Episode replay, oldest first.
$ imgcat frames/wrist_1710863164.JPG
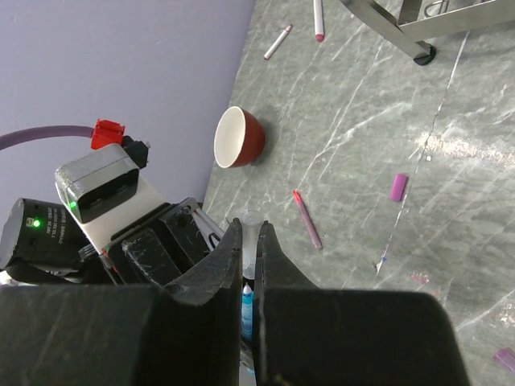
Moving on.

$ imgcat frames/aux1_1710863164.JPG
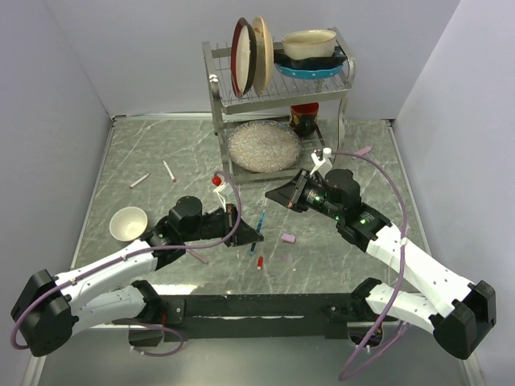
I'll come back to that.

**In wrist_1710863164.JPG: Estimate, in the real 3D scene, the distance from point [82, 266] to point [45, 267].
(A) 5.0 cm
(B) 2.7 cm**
(B) 2.7 cm

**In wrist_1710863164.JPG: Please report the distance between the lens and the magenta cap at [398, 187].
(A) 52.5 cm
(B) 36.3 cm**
(B) 36.3 cm

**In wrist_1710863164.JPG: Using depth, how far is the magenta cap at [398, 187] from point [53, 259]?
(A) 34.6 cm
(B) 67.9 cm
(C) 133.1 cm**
(A) 34.6 cm

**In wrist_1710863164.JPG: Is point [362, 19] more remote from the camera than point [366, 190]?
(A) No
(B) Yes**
(A) No

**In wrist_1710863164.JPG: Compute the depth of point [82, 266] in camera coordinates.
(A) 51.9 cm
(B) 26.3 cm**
(B) 26.3 cm

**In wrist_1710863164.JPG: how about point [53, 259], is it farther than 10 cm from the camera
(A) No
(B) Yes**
(B) Yes

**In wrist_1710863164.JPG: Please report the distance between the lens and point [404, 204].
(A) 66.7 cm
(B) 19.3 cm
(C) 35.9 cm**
(C) 35.9 cm

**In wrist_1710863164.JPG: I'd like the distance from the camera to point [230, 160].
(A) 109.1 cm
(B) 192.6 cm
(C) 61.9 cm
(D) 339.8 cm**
(C) 61.9 cm

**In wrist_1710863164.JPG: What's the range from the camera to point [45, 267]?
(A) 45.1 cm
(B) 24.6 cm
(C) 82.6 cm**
(B) 24.6 cm

